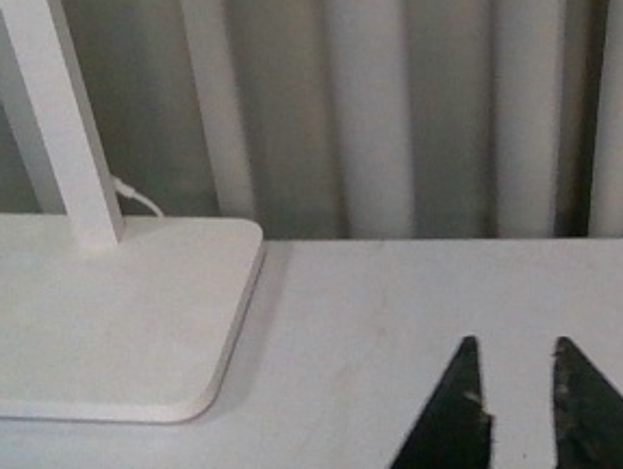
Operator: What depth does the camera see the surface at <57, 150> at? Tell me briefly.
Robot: 52.5 cm.
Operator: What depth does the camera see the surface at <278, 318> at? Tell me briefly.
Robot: 52.6 cm.
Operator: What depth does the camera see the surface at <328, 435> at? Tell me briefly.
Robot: 44.9 cm.
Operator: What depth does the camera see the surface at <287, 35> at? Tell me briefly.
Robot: 56.4 cm.
